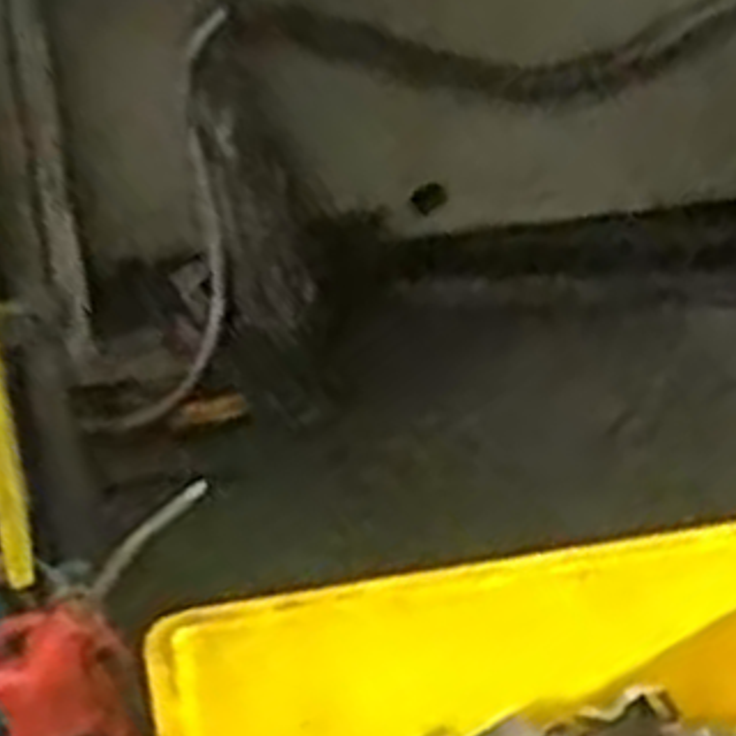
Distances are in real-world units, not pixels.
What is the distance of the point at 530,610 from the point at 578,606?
2.2cm

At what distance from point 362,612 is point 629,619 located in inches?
4.74

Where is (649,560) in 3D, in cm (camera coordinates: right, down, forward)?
(11.9, 8.1, 74.4)

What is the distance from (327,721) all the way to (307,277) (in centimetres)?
195.4

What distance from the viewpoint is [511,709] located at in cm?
76.2

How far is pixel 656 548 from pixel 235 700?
0.614ft

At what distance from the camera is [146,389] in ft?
8.992

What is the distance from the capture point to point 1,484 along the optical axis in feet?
2.682

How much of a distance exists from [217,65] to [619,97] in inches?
24.96

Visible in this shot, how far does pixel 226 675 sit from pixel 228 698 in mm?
11

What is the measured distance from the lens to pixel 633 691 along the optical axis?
76.1 cm

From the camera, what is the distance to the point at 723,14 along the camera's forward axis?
277.6 cm

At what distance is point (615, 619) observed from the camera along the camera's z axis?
75.3cm

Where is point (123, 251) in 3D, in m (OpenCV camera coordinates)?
(-0.344, -0.162, 2.599)

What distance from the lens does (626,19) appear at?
2.773 meters

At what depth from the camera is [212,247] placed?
8.621ft

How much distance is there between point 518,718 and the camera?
76.8 cm

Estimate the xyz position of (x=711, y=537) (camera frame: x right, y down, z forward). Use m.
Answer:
(0.147, 0.072, 0.748)
